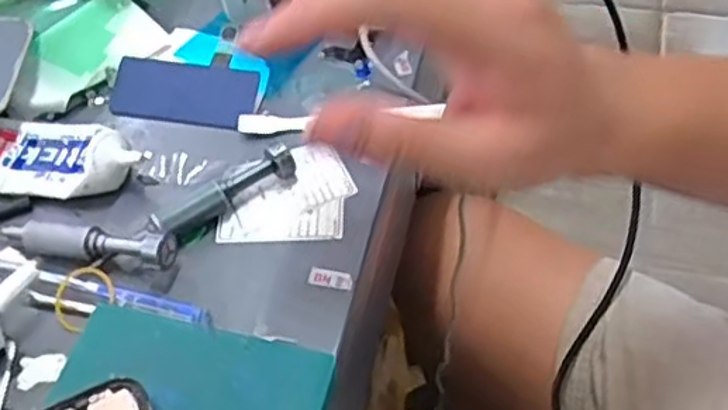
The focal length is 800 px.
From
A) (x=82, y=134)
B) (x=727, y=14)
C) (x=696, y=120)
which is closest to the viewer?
(x=696, y=120)

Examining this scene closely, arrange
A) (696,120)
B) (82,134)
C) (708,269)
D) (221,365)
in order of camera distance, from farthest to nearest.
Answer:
(708,269) > (82,134) > (696,120) > (221,365)

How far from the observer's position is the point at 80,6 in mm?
463

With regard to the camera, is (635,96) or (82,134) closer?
(635,96)

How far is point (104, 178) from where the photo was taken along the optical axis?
387 millimetres

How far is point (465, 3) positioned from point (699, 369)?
1.173ft

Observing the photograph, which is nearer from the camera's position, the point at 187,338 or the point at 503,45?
the point at 503,45

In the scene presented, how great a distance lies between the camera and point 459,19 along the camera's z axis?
10.83 inches

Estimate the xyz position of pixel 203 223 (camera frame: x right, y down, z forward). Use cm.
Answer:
(-7.7, 0.9, 38.3)

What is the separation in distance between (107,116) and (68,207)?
0.202 ft

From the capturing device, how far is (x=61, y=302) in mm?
360

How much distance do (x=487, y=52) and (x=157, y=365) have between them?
178 mm

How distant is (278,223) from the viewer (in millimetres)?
386

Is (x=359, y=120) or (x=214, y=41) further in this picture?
(x=214, y=41)

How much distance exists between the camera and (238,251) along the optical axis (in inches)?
14.90

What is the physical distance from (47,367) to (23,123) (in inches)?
5.68

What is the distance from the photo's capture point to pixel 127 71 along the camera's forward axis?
0.440m

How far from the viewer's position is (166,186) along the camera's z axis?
15.85 inches

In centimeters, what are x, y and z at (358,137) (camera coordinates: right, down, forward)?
(-0.2, -2.3, 27.3)

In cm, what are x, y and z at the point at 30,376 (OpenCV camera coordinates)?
(-14.2, 7.3, 34.1)

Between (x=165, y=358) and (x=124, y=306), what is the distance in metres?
0.035

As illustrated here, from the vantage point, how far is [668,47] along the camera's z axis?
4.948 ft

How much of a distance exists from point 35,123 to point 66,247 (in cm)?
8.9
